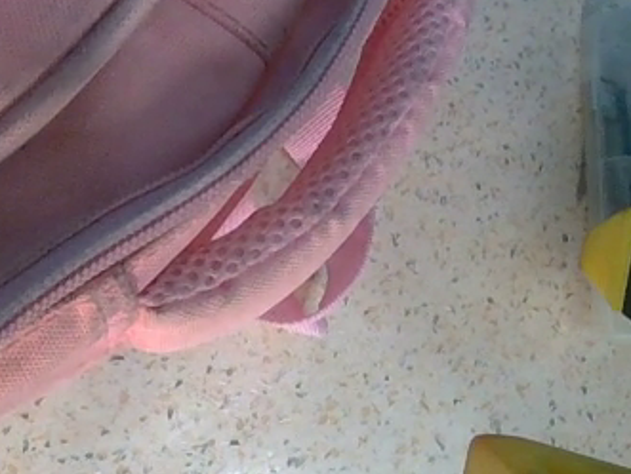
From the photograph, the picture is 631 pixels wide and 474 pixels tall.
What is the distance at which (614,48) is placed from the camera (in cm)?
32.1

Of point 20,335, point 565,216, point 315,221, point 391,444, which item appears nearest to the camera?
point 20,335

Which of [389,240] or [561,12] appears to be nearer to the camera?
[389,240]

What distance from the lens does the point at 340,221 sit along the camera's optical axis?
156mm

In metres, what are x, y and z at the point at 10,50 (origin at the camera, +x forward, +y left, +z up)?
(0.119, 0.052, 0.032)

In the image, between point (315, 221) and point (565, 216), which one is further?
point (565, 216)

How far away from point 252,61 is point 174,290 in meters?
0.049

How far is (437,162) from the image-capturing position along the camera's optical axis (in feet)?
0.864

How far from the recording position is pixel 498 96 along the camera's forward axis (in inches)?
11.11

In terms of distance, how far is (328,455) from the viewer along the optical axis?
231 mm

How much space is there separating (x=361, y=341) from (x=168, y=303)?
113mm

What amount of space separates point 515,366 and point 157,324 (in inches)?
6.86

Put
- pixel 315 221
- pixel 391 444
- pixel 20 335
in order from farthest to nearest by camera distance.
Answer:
pixel 391 444
pixel 315 221
pixel 20 335

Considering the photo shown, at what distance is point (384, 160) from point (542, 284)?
0.147 m

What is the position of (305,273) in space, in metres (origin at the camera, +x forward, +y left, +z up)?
(0.157, 0.002, -0.007)

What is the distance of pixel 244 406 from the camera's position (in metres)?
0.216

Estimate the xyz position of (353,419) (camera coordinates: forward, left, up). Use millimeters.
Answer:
(237, -11, -57)

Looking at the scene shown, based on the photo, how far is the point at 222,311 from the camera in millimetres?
145

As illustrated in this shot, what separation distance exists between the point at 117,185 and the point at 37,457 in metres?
0.088

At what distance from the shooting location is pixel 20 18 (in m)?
0.120

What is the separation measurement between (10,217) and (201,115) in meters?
0.041

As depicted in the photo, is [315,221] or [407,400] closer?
[315,221]

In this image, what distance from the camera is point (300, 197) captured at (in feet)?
0.503
